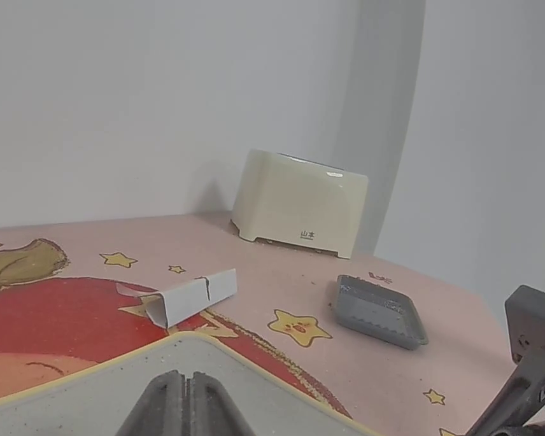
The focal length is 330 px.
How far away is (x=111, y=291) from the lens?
269mm

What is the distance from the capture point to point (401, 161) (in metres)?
1.350

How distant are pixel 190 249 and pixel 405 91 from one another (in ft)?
4.114

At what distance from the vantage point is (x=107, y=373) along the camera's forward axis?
16.8 cm

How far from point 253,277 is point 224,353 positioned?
0.614ft

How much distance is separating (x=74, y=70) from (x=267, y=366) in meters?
0.399

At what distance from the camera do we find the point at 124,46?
408 mm

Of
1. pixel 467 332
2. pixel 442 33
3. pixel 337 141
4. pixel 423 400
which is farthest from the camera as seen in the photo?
pixel 337 141

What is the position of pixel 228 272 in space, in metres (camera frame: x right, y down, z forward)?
(-0.043, 0.054, 0.332)

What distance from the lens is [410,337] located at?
335 mm

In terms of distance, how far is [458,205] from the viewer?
51.95 inches

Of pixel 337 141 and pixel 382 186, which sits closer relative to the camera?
pixel 382 186

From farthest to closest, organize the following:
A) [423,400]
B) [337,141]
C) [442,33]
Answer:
[337,141], [442,33], [423,400]

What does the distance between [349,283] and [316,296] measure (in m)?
0.072

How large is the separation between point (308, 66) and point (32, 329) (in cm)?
109.1

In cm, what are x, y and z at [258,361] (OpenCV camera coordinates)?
(-0.7, 10.8, 24.3)

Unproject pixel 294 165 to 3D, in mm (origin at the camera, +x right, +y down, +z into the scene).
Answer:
(39, -89, 584)

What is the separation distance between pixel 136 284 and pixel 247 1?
0.657 m

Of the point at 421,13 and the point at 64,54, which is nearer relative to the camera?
the point at 64,54

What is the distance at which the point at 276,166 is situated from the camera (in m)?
0.576

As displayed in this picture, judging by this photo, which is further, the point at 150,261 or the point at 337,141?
the point at 337,141

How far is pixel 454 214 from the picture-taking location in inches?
52.25

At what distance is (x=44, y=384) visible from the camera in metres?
0.138
